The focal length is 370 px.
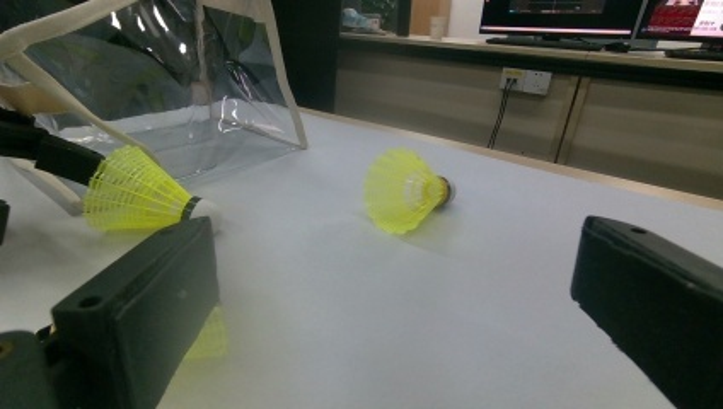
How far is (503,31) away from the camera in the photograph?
1645 mm

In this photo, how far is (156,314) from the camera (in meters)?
0.061

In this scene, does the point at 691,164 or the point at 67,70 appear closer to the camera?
the point at 67,70

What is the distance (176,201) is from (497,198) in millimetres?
274

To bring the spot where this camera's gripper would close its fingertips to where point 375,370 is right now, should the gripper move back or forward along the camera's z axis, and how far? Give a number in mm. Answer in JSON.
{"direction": "forward", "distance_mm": 63}

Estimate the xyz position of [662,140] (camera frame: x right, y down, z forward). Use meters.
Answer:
(1.012, -0.213, 1.234)

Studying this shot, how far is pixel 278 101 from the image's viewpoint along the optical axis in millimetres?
414

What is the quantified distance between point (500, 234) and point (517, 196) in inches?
3.21

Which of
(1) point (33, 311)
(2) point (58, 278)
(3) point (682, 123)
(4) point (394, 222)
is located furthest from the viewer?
(3) point (682, 123)

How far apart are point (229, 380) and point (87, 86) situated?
0.748 feet

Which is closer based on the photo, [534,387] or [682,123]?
[534,387]

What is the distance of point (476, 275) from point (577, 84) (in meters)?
1.352

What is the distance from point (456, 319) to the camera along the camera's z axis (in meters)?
0.207

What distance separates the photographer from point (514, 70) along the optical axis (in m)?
1.390

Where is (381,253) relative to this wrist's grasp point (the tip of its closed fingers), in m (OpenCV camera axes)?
(0.005, 0.028, 0.152)

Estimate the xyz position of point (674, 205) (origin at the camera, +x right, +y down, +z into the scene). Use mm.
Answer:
(298, 1, 349)

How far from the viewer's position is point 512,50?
1367 mm

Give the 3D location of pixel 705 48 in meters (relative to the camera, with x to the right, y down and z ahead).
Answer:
(1.235, -0.559, 1.326)

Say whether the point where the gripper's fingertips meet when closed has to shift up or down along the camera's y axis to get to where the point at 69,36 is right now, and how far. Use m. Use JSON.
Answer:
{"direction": "up", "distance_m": 0.112}

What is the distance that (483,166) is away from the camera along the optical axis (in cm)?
42.8

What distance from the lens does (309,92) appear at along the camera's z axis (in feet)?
4.798

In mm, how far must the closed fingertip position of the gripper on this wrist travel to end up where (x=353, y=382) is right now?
95

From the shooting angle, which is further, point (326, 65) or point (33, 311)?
point (326, 65)

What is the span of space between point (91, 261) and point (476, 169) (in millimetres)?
362

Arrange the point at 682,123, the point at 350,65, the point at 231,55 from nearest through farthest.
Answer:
the point at 231,55, the point at 682,123, the point at 350,65

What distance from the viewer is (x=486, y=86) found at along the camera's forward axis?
1.467 m

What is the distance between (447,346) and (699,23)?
1.754 m
